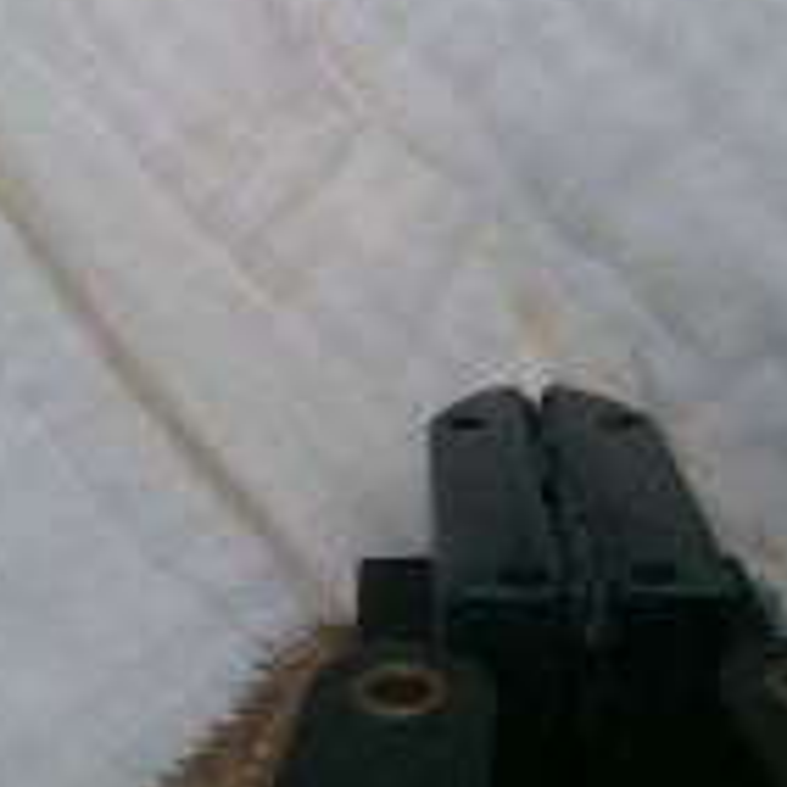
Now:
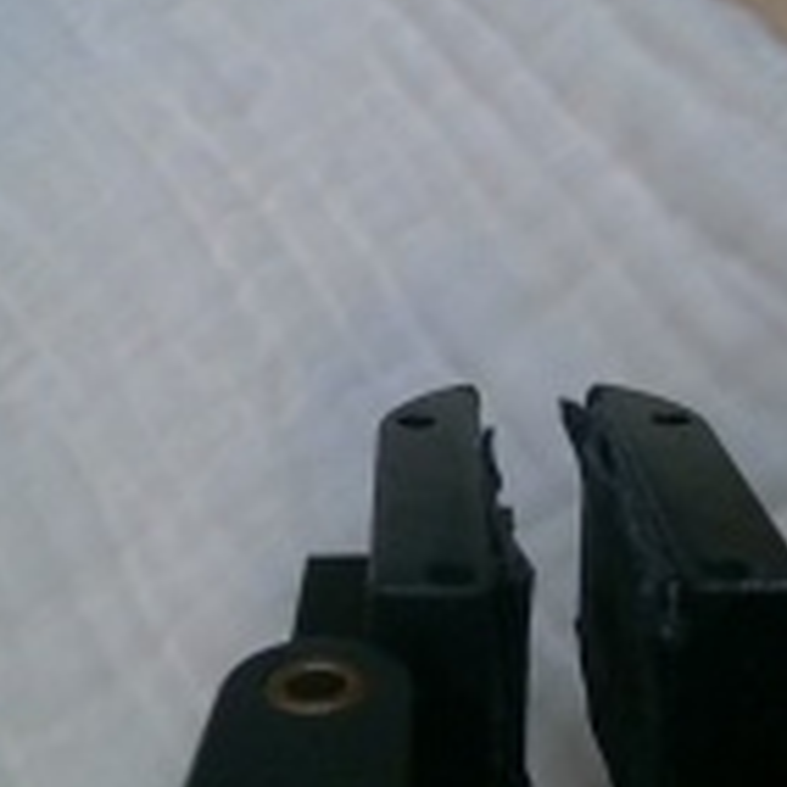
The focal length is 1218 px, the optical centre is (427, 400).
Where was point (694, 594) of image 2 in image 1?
on the gripper
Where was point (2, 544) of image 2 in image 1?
out of view
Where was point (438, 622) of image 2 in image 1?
on the gripper
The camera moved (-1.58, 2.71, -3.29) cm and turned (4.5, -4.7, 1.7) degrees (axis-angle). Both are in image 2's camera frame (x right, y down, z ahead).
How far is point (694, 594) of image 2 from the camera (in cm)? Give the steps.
In image 1: it moves with the camera, so can't triangulate
Depth by eye ≈ 7.2 cm
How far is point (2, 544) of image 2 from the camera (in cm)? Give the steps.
In image 1: out of view, so can't triangulate
Depth by eye ≈ 14.6 cm
